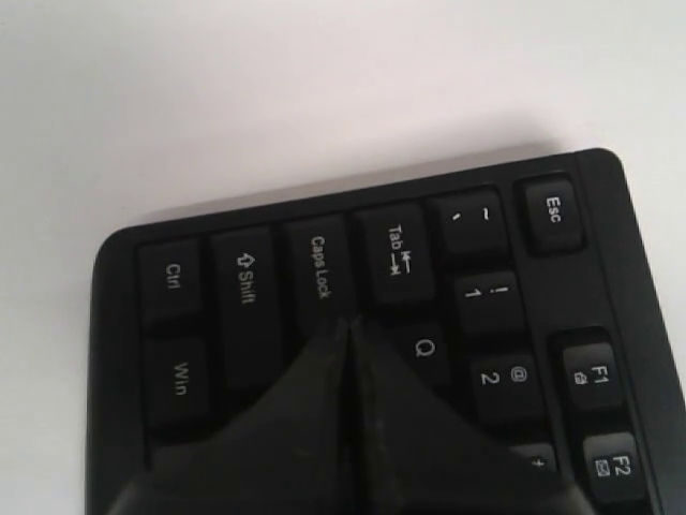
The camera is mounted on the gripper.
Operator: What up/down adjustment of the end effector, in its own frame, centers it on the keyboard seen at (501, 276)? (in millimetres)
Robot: Move the gripper 21 mm up.
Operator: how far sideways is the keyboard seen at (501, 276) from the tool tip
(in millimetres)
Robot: Estimate: 36 mm to the right.
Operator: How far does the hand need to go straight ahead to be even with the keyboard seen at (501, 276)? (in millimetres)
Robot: Around 13 mm to go.
